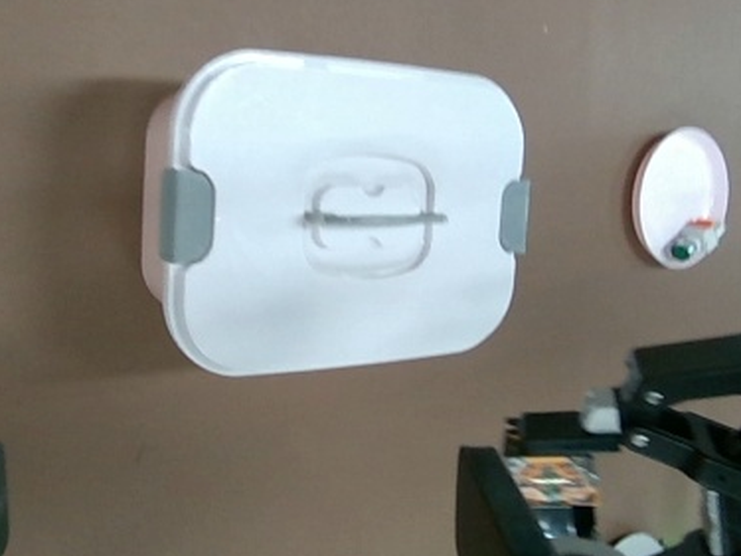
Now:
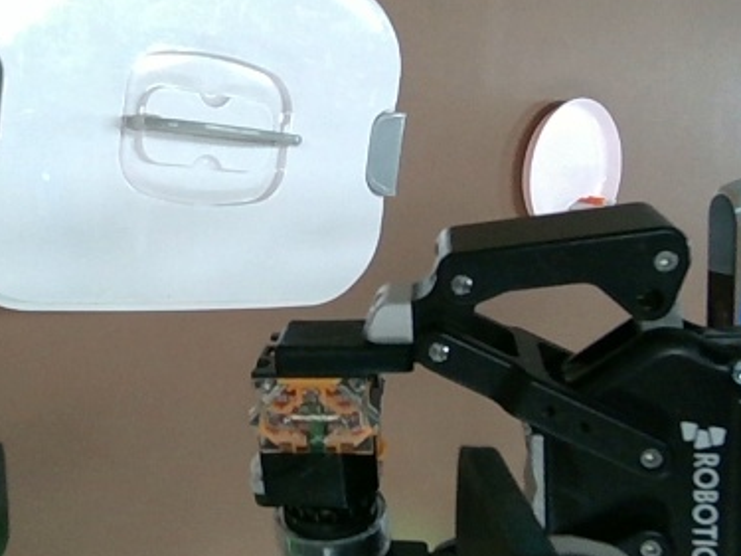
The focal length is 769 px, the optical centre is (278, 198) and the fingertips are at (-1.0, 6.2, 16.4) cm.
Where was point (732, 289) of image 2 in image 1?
out of view
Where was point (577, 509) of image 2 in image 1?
out of view
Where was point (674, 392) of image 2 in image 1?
out of view
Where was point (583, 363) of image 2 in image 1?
out of view
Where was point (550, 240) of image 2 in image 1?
[713, 367]
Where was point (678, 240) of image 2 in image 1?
out of view
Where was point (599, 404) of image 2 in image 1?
out of view
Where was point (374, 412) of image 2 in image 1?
[593, 477]
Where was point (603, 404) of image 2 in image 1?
out of view
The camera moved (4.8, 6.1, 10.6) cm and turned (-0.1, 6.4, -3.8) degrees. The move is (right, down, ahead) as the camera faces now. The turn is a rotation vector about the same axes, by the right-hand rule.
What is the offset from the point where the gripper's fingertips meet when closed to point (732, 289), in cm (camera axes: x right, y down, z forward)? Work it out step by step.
Match in image 1: out of view, so can't triangulate
Depth by eye: about 25.5 cm
Right of the camera: about 15.2 cm
Down from the camera: about 3.1 cm
From the fingertips = (right, down, depth) - fingertips = (15.2, 3.1, 25.5) - (-1.0, 6.2, 16.4) = (16.2, -3.1, 9.1) cm
Would closing now pinch that exact spot? no
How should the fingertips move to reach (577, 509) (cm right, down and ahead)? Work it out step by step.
Match in image 1: out of view, so can't triangulate
Depth by eye: about 19.6 cm
Right of the camera = (x - centre x) * depth / focal length = (577 - 278) * 19.6 / 769 = 7.6 cm
Down from the camera = (y - centre y) * depth / focal length = (509 - 198) * 19.6 / 769 = 7.9 cm
From the fingertips = (right, down, depth) - fingertips = (7.6, 7.9, 19.6) - (-1.0, 6.2, 16.4) = (8.6, 1.7, 3.2) cm
Would closing now pinch that exact spot? no
